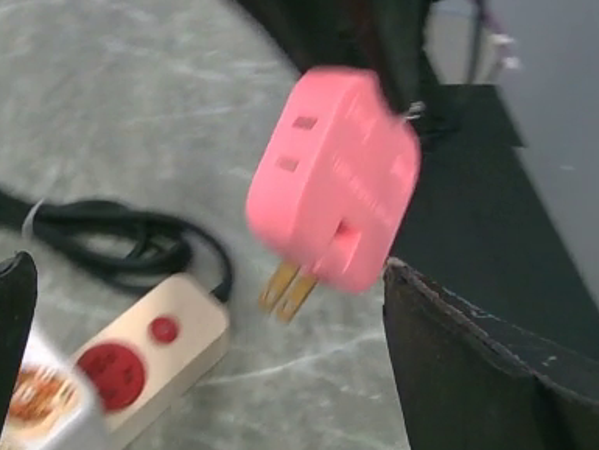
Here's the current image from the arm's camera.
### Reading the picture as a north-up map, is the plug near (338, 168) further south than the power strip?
No

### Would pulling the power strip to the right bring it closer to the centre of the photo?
Yes

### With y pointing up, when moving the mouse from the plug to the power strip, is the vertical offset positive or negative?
Negative

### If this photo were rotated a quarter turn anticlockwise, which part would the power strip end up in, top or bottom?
Bottom

